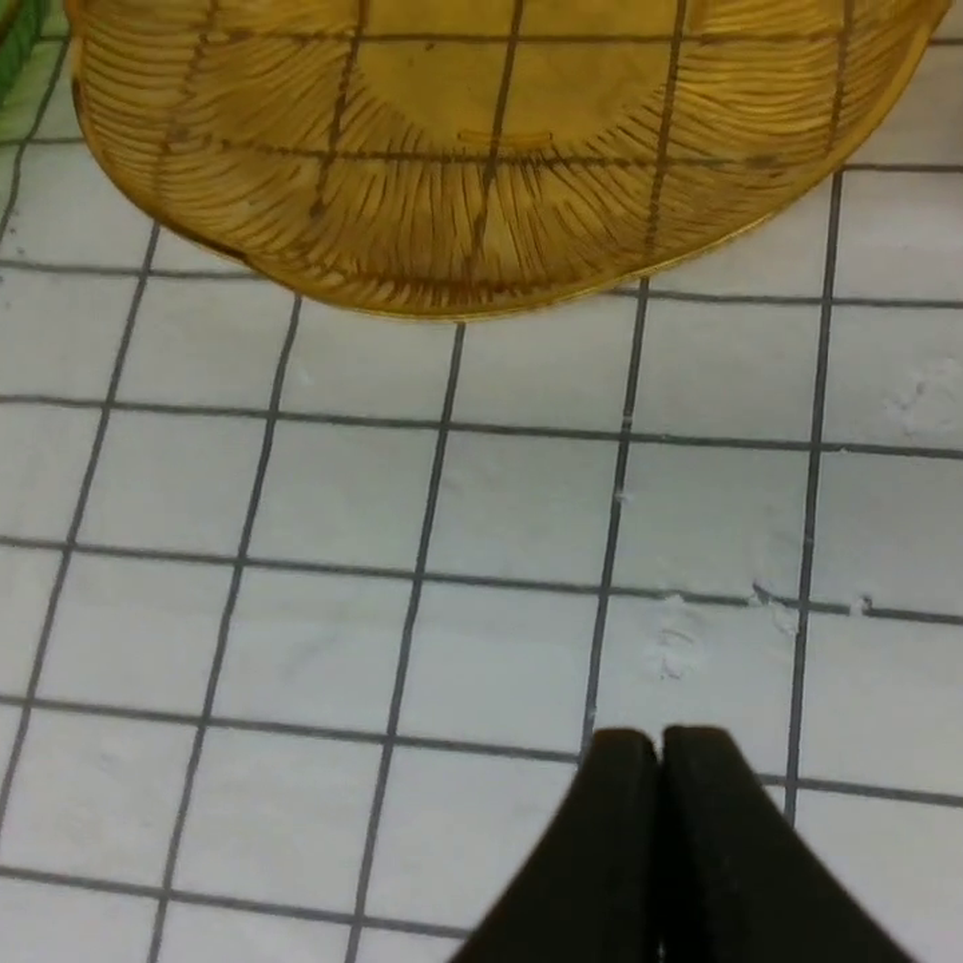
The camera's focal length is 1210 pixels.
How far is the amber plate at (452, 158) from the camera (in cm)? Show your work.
Real span: about 19.4 cm
Edge pixels: (96, 159), (844, 159)
Span in the image = 844 - 96 = 748 px
Distance from the camera = focal length * real span / span in the image = 1210 * 19.4 / 748 = 31.4 cm
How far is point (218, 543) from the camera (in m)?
0.320
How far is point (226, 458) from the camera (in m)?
0.328
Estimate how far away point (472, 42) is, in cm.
35.8
